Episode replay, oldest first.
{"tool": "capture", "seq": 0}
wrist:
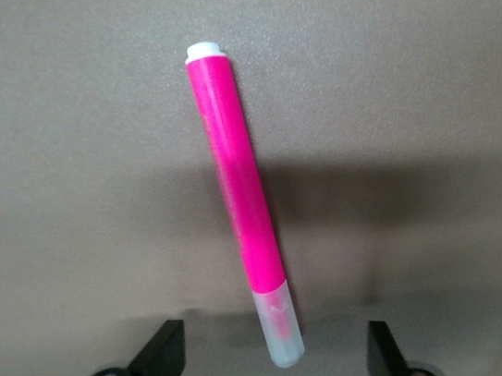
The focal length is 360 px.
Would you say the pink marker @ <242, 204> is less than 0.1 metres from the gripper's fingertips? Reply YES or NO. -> YES.
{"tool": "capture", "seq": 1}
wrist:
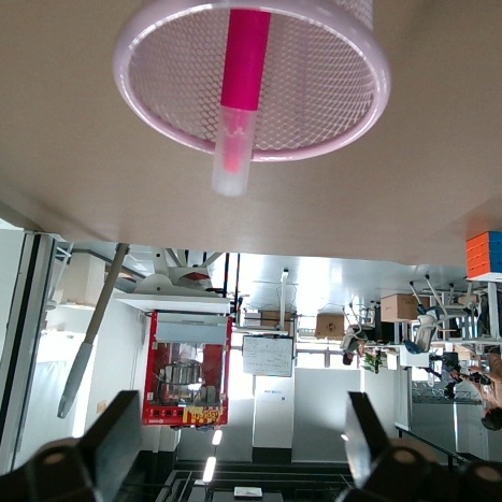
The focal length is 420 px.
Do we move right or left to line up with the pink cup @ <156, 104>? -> Left.
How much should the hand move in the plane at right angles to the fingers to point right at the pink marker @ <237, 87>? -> Left by 0.002 metres and up by 0.121 metres.
